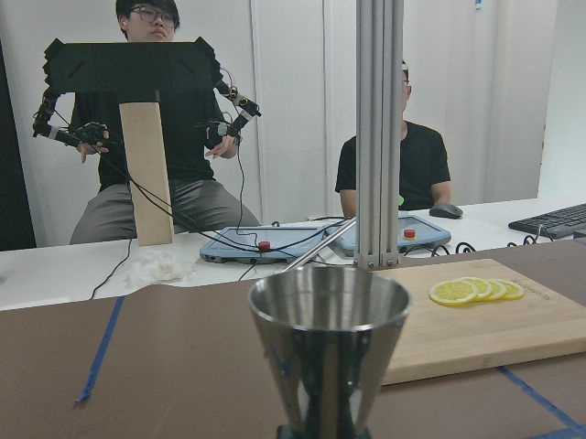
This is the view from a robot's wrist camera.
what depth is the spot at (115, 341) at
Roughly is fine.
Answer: around 50 centimetres
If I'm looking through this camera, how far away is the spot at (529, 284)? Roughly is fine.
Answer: around 57 centimetres
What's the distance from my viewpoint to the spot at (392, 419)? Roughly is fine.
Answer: around 36 centimetres
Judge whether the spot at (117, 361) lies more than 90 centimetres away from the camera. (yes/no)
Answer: no
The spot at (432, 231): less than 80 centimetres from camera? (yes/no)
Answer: no
